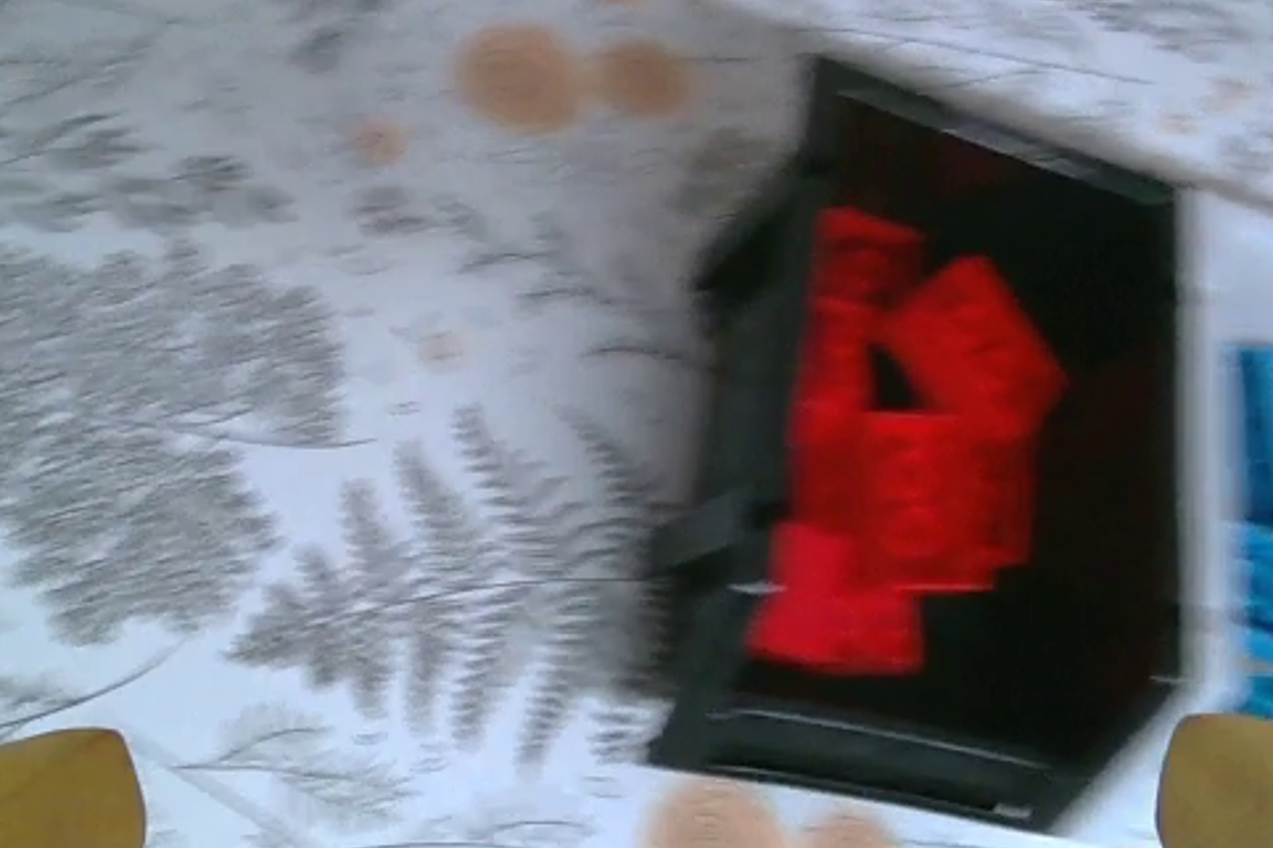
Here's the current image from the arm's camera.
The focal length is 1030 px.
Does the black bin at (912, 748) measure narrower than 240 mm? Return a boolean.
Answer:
true
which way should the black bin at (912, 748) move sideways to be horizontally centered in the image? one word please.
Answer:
left
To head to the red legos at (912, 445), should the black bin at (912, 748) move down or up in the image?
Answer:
up
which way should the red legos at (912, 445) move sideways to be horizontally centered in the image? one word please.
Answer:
left
